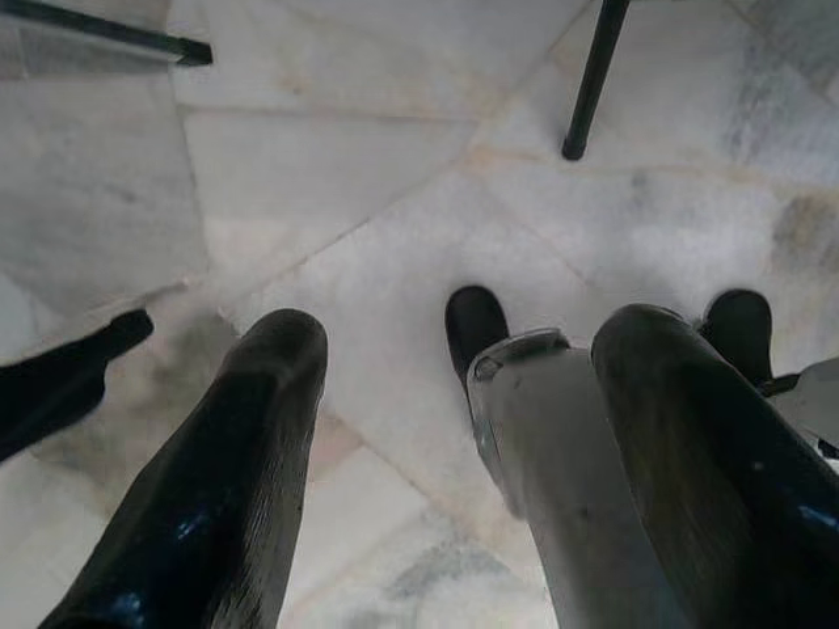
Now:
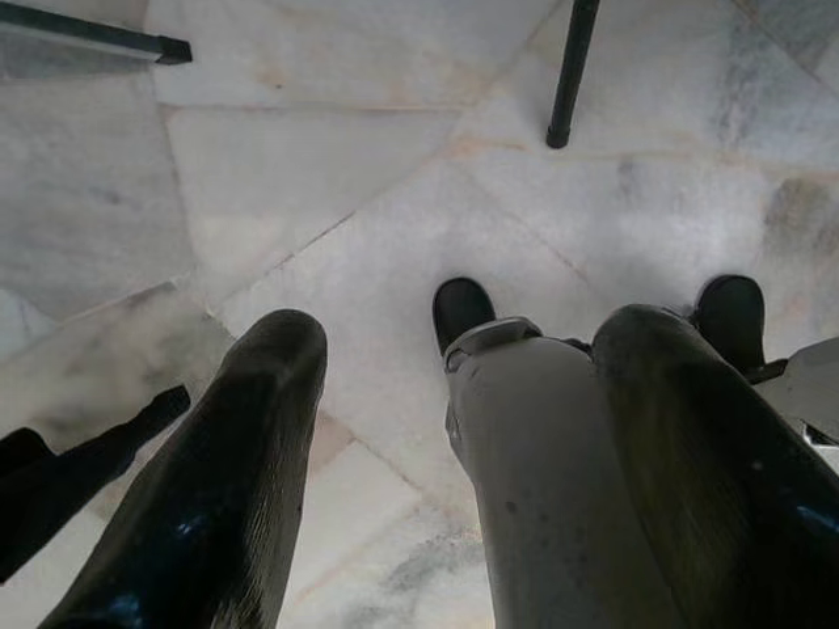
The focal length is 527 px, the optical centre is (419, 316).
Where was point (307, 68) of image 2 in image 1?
[327, 74]
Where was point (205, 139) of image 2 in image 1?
[222, 141]
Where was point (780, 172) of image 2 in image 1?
[789, 190]
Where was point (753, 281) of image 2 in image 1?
[761, 295]
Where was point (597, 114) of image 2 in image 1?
[612, 128]
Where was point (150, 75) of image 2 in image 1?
[169, 76]
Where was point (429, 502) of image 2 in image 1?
[435, 508]
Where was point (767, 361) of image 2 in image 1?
[775, 374]
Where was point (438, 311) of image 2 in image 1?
[451, 318]
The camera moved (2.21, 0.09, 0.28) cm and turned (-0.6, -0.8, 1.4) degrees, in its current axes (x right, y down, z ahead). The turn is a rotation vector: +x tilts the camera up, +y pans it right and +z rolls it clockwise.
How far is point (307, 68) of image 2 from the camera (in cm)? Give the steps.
Same point in image 1: (327, 74)
Lens distortion: small
With the camera's turn undone = (327, 74) rotated by (0.6, 0.8, -1.4) degrees = (328, 70)
Parallax in x = 328 - 307 = 21 px
Pixels from centre = 328 - 419 = -91 px
Depth = (focal length * move right - pixels from centre * move ahead) / parallax = (527 * 2.21 - (-91) * 0.28) / 21 = (1164.67 - (-25.48)) / 21 = 1190.15 / 21 = 56.7 cm
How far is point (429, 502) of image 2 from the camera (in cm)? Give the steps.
Same point in image 1: (435, 508)
Lens distortion: small
With the camera's turn undone = (435, 508) rotated by (0.6, 0.8, -1.4) degrees = (447, 501)
Parallax in x = 447 - 429 = 18 px
Pixels from centre = 447 - 419 = 28 px
Depth = (focal length * move right - pixels from centre * move ahead) / parallax = (527 * 2.21 - 28 * 0.28) / 18 = (1164.67 - 7.84) / 18 = 1156.83 / 18 = 64.3 cm
